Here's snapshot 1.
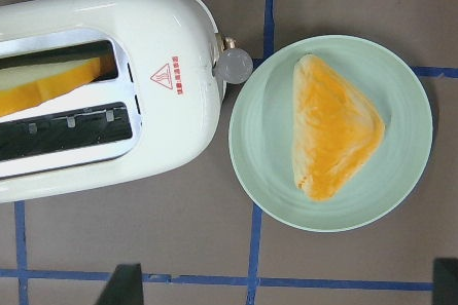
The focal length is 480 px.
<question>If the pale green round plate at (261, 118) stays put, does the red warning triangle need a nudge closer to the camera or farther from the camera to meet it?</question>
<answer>Farther.</answer>
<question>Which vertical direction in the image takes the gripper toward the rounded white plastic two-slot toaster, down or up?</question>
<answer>Up.</answer>
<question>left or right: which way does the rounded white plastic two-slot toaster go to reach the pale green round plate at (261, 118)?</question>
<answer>Right.</answer>
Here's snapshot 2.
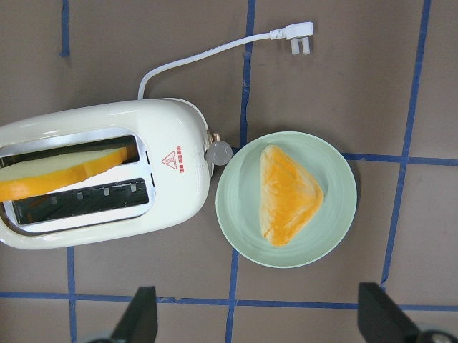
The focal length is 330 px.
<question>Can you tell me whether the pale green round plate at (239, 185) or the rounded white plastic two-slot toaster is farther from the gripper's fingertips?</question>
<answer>The pale green round plate.</answer>
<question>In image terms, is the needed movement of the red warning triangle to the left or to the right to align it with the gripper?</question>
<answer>Right.</answer>
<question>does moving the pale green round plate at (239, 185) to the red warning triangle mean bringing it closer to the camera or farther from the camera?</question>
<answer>Closer.</answer>
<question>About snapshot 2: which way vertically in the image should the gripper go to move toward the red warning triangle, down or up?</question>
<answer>Up.</answer>
